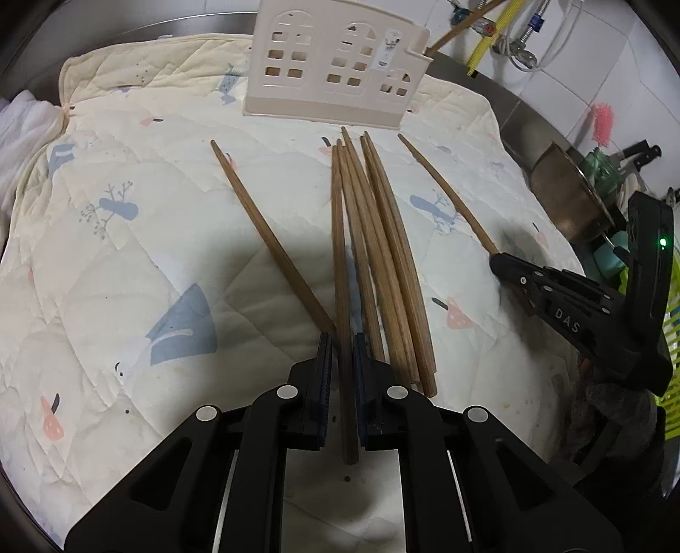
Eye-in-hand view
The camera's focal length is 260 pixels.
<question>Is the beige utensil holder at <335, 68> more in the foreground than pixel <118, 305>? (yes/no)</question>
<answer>no</answer>
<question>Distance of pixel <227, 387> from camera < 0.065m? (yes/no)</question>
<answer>no</answer>
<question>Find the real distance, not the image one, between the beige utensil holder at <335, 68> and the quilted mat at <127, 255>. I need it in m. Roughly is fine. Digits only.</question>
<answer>0.24</answer>
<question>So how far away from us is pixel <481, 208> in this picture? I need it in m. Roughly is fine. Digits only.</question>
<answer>0.25</answer>
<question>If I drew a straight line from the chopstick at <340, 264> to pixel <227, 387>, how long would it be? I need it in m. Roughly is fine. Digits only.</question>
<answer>0.09</answer>
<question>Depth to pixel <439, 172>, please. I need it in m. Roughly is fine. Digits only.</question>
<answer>0.26</answer>
